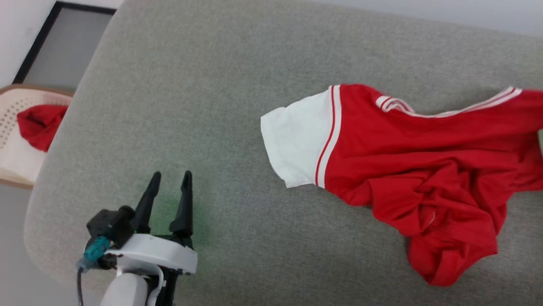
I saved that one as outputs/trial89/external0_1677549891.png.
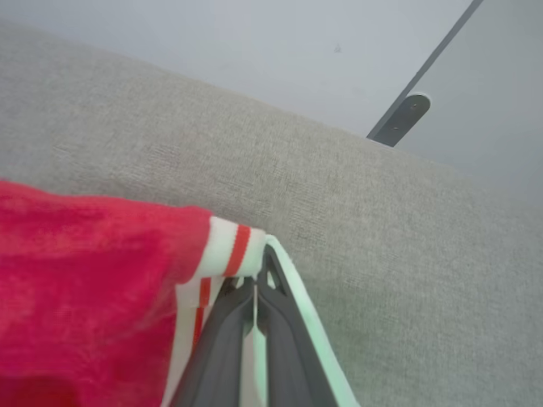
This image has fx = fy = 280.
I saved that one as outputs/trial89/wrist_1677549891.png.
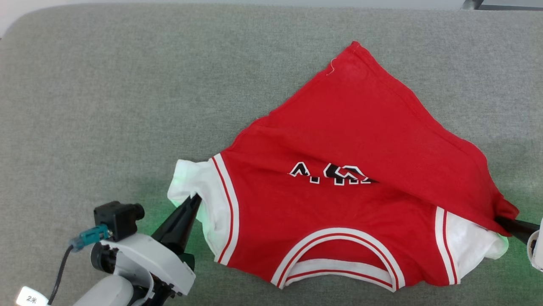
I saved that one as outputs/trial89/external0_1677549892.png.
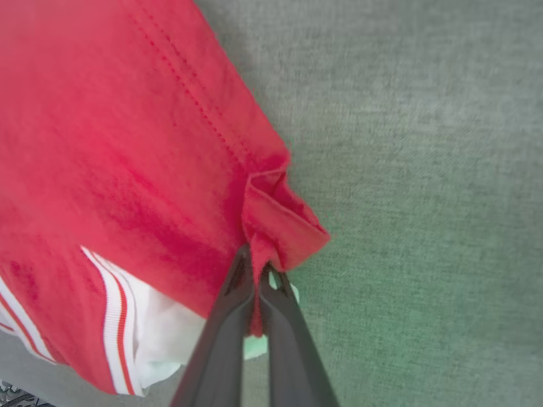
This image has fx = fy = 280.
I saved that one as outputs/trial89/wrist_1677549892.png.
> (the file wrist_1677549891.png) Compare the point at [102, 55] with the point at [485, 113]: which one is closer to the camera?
point at [102, 55]
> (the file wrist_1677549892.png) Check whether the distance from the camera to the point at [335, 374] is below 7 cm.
No.
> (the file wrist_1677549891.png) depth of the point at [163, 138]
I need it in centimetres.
18.3
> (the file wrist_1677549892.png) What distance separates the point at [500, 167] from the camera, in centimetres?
9.4
